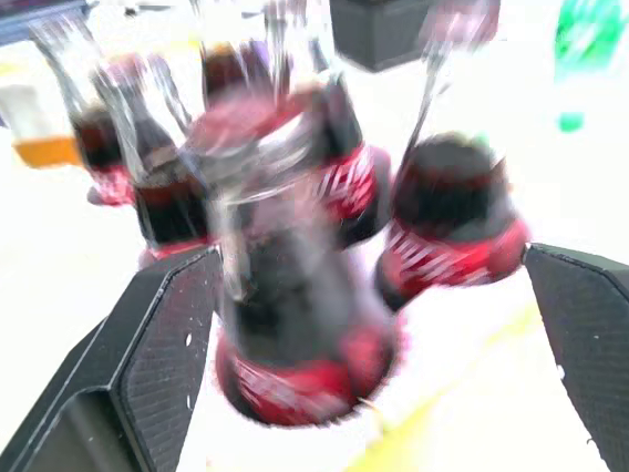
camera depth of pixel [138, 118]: 159 mm
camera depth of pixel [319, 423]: 130 mm
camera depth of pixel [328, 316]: 126 mm
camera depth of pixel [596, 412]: 78 mm
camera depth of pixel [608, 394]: 75 mm
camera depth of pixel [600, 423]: 77 mm
